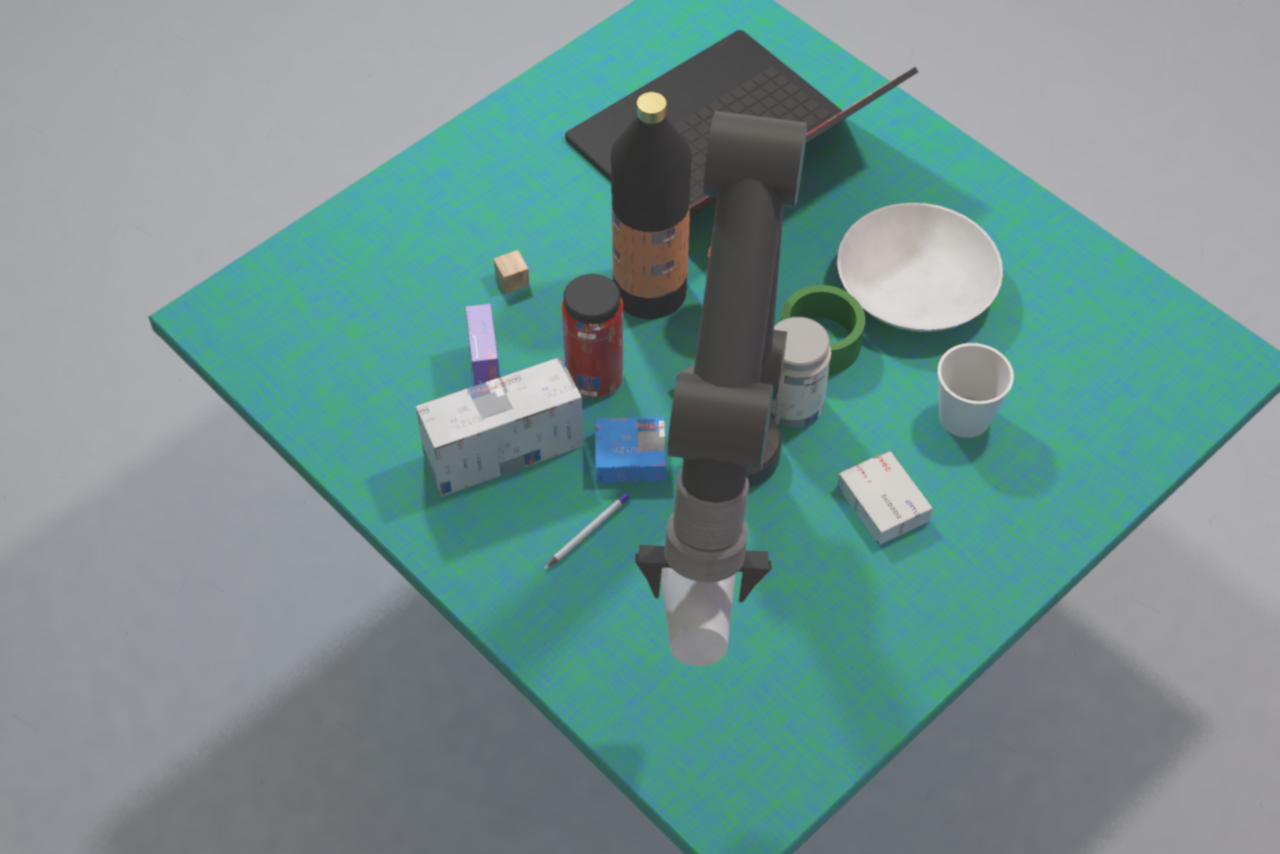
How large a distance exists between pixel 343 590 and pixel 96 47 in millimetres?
1258

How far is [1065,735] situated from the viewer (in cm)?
257.8

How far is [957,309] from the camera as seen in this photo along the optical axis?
217.7 cm

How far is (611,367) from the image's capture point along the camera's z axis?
206.9 centimetres

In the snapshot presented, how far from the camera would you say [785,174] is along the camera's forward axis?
1565 millimetres

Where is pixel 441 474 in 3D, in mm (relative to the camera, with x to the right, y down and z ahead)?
(-214, 51, 2002)

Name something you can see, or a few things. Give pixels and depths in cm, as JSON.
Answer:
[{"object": "box", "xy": [501, 426], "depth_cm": 197.8}, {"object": "cup", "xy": [972, 388], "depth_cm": 209.9}]

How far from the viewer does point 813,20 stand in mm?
3401

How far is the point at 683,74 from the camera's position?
2.394 m

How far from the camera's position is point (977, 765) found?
2.552m

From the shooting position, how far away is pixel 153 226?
3.112 metres

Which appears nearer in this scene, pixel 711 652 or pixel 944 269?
pixel 711 652

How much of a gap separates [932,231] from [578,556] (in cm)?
61.0

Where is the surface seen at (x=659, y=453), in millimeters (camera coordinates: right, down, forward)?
(21, 29, 2034)

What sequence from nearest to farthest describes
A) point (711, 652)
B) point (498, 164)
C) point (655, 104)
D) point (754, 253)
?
1. point (754, 253)
2. point (711, 652)
3. point (655, 104)
4. point (498, 164)

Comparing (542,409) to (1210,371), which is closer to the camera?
(542,409)

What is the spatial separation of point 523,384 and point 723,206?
49.2cm

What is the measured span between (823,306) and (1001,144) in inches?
46.90
